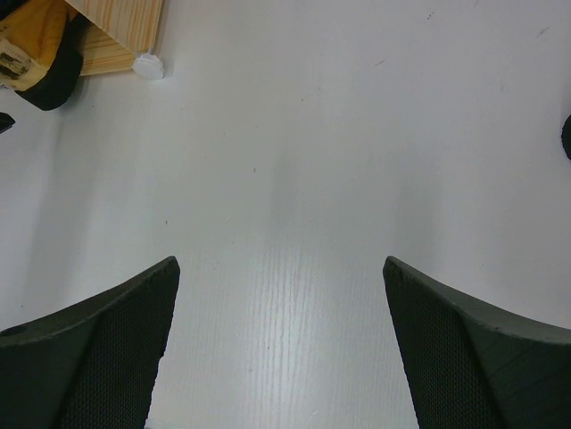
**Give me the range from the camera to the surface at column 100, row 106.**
46.4 centimetres

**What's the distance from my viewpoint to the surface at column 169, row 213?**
39.5 centimetres

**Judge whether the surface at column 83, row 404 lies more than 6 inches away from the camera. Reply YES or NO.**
NO

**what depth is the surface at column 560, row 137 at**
27.6 centimetres

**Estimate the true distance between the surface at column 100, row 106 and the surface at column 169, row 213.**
19.7 centimetres

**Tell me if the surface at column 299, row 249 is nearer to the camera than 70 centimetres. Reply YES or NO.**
YES

